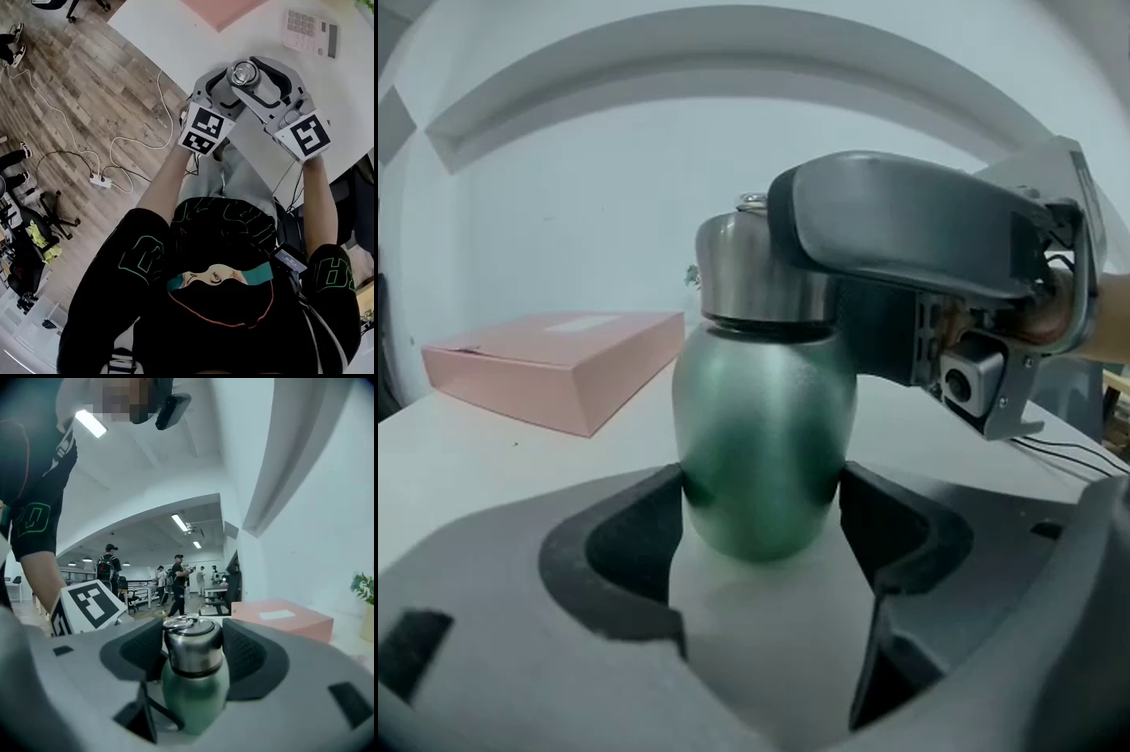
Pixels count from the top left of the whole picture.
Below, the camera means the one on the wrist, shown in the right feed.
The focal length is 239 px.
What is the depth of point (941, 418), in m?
0.188
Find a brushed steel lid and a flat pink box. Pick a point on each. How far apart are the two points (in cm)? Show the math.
Brushed steel lid: pixel (745, 280), depth ≈ 6.0 cm
Flat pink box: pixel (555, 362), depth ≈ 14.1 cm
Difference in the image plane ≈ 14.6 cm
Depth difference = 14.1 − 6.0 = 8.1 cm
Total distance = √(difference in the image plane² + depth difference²) = √(14.6² + 8.1²) = 16.7 cm
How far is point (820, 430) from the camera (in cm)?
6.5
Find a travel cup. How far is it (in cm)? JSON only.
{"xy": [763, 440], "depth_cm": 6.2}
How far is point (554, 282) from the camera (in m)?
0.510
